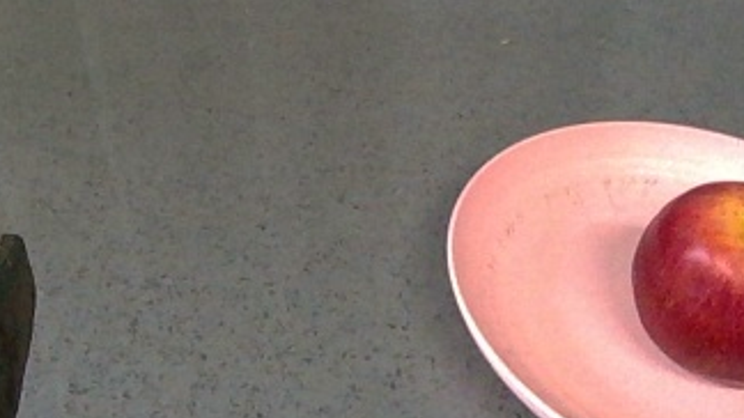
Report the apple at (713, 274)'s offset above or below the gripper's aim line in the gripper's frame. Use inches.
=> 6.8 inches down
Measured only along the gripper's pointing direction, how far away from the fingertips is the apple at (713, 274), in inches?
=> 7.6 inches
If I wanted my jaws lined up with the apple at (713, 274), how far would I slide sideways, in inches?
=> 5.9 inches to the right
